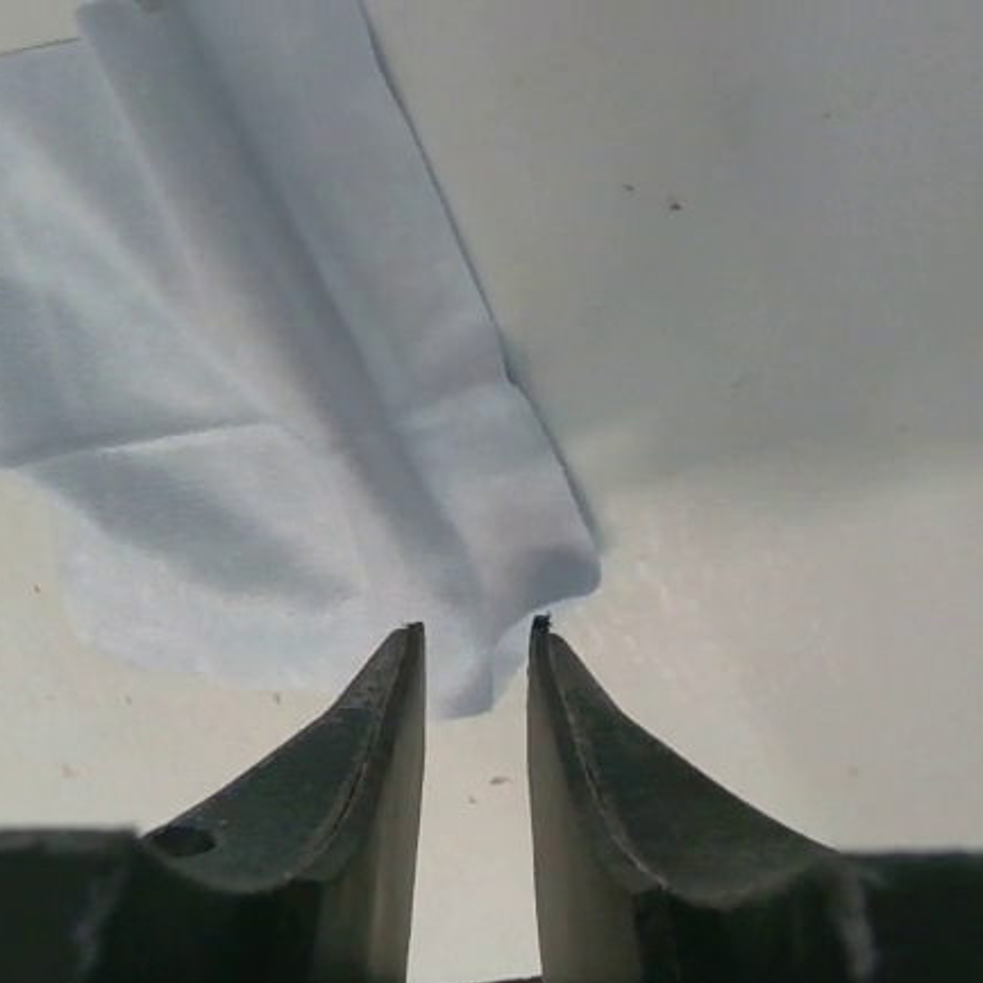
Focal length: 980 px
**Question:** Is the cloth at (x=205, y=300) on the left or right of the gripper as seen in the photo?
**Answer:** Left

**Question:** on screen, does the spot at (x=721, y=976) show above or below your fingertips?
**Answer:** Below

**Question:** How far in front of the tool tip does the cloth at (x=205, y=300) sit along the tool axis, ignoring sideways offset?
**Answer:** 2.6 in

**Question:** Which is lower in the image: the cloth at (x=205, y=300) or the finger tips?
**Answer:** The finger tips

